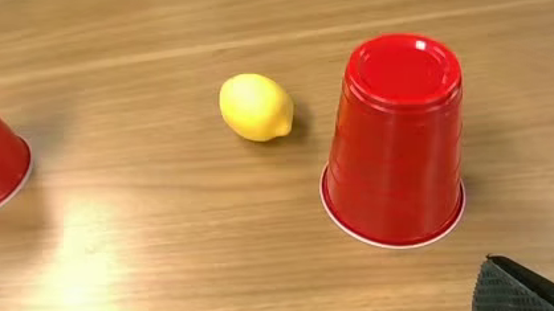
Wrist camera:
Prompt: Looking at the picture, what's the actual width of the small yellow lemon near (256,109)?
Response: 5.9 cm.

